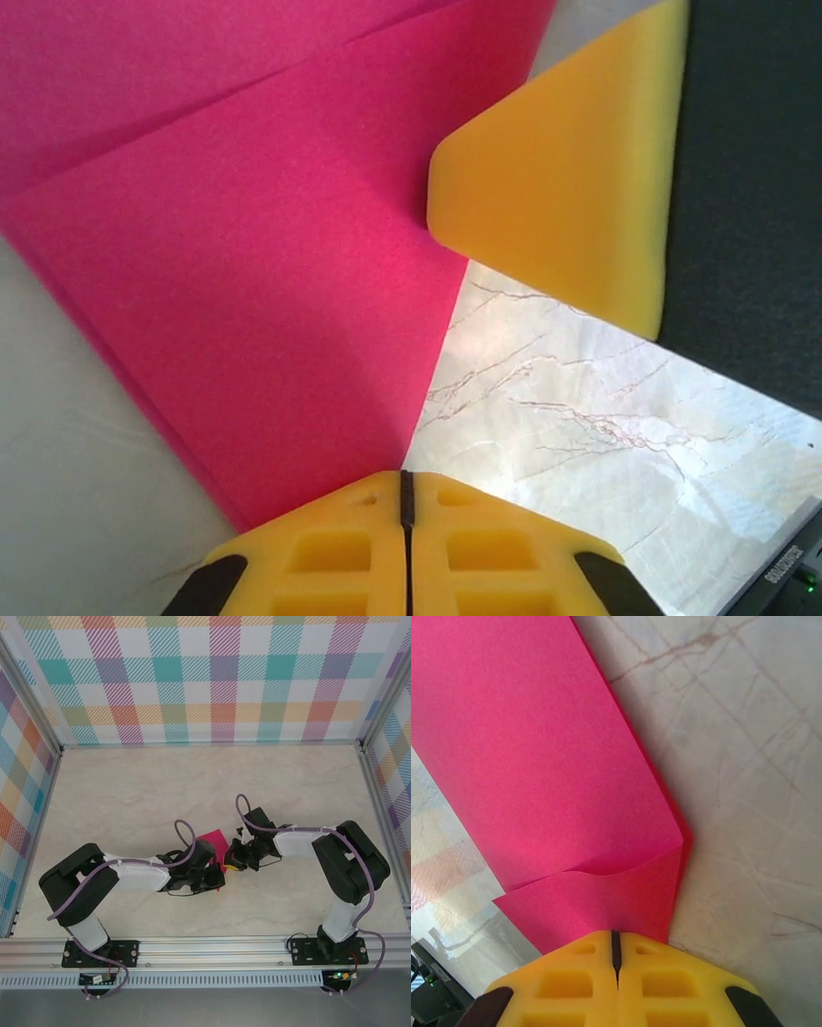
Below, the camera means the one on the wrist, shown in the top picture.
Question: Are the gripper fingertips closer than 3 cm to the paper at [257, 257]?
Answer: No.

